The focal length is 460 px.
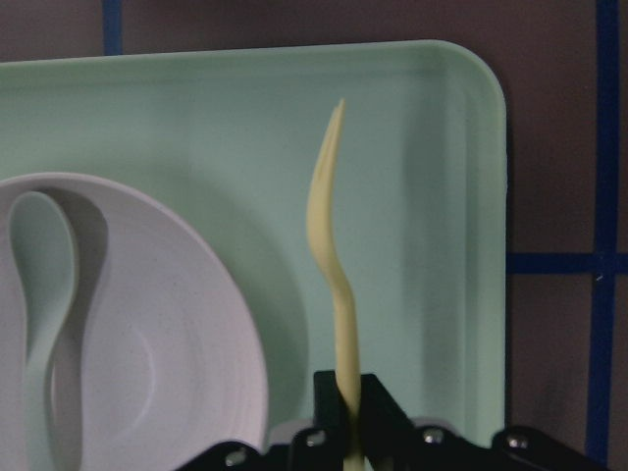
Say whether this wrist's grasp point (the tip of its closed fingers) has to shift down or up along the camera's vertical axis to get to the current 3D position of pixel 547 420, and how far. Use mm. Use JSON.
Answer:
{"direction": "down", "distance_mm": 26}

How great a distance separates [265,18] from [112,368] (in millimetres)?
184

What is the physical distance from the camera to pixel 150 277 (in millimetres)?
218

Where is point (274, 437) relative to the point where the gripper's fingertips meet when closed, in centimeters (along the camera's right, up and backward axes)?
(-2.3, 0.6, 4.2)

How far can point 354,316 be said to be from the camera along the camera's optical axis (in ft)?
0.519

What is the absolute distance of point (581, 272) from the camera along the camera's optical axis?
0.203 m

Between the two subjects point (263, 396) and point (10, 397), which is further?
point (10, 397)

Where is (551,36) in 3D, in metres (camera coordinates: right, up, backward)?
(0.105, 0.089, -0.201)

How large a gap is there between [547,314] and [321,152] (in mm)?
125

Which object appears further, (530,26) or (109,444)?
(109,444)

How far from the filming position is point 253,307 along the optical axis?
0.218 metres

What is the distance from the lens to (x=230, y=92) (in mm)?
216

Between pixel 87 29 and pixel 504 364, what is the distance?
255 mm

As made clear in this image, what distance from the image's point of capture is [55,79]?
22.5cm

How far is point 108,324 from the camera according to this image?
0.727 ft

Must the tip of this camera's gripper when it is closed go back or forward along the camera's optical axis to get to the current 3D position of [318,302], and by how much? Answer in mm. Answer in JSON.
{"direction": "forward", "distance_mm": 55}

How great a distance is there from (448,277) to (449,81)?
0.089 meters

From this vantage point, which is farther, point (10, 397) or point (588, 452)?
point (10, 397)

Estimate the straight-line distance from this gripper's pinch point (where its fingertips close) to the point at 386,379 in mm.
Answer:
57

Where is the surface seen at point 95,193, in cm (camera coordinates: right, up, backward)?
(-10.0, 2.0, -20.6)

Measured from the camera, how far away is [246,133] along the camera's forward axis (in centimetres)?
21.6

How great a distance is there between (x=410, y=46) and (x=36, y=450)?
0.265 metres

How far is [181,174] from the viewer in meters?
0.220

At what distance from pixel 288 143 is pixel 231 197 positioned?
0.038m

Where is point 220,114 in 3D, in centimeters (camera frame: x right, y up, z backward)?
(-4.5, 5.9, -21.7)
